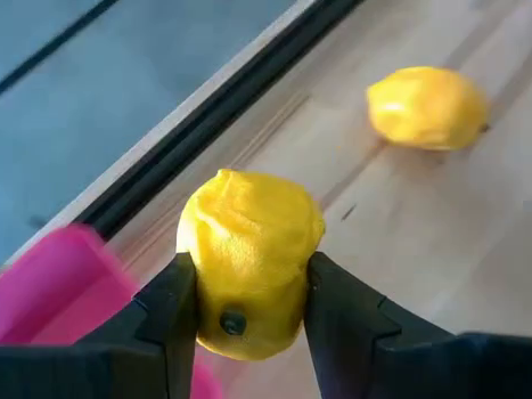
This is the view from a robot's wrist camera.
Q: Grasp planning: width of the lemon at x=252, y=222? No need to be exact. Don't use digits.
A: Four centimetres
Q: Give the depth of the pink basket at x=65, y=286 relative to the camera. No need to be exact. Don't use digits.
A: Twenty-three centimetres
